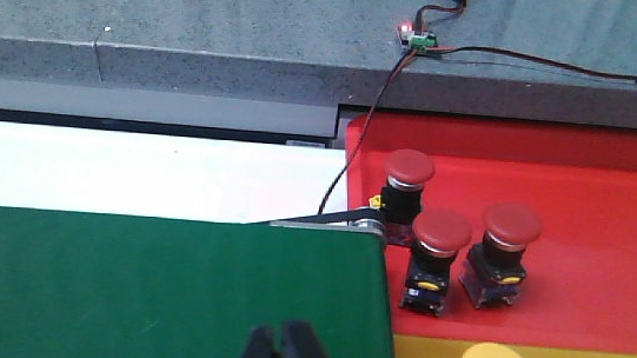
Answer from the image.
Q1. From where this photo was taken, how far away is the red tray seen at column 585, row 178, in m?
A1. Around 0.549 m.

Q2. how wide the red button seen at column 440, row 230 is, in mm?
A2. I'd estimate 37 mm.

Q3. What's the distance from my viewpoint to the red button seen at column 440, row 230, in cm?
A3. About 38.2 cm.

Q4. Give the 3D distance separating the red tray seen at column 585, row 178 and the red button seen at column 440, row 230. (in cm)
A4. My estimate is 25.2 cm.

